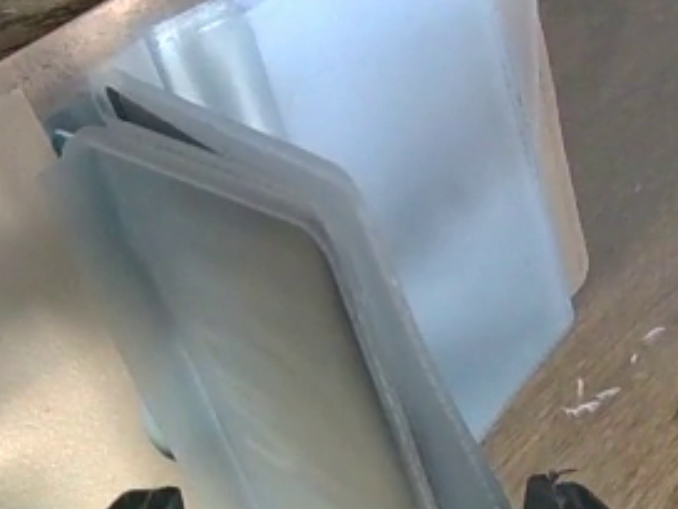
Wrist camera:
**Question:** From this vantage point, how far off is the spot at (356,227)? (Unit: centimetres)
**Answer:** about 7.7cm

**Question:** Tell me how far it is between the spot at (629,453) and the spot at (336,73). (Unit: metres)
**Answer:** about 0.163m

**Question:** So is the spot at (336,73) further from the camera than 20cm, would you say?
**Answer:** no

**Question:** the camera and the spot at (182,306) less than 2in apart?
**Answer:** no

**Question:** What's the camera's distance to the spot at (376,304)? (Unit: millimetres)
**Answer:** about 79mm

